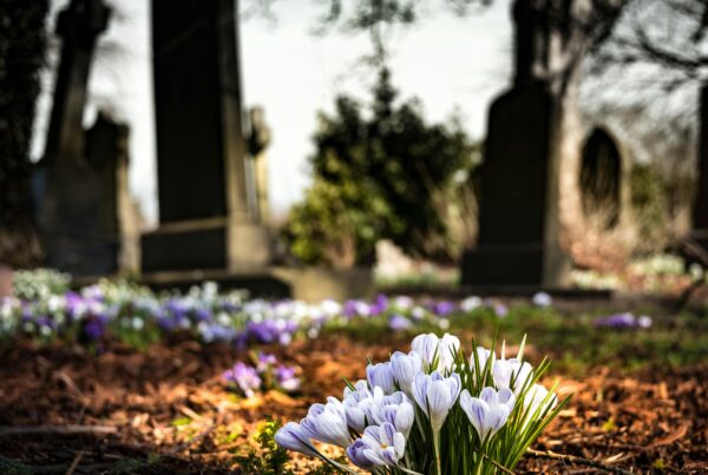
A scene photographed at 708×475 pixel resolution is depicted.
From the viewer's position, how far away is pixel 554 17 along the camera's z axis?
11.0 metres

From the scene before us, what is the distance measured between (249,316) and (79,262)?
21.5ft

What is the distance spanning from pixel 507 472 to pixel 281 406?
1520mm

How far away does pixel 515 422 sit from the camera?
1522 millimetres

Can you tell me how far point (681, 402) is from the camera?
8.91 ft

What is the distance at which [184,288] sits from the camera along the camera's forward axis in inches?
317

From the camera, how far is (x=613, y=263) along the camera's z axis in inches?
575

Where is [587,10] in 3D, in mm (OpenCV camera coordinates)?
(4359, -4260, 13414)

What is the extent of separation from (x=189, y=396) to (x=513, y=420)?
1.70 m

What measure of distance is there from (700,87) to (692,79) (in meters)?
1.29

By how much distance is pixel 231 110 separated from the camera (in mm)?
7992

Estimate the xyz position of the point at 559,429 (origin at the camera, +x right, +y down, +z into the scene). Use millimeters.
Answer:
(653, 610, 2275)

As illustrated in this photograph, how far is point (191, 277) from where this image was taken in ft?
26.2

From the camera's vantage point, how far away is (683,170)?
79.9 ft

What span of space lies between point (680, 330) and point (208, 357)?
4.26m

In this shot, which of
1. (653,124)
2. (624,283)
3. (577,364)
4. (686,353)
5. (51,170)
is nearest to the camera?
(577,364)

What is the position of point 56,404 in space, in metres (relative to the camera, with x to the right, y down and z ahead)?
(-1.24, 0.70, 2.98)

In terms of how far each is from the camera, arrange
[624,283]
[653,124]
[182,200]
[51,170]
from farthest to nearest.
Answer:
[653,124], [624,283], [51,170], [182,200]

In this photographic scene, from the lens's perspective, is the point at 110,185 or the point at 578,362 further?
the point at 110,185

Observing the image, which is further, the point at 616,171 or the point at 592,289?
the point at 616,171

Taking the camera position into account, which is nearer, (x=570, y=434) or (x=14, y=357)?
(x=570, y=434)

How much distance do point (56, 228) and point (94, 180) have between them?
3.32 ft

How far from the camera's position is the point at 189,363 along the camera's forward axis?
3.92 m
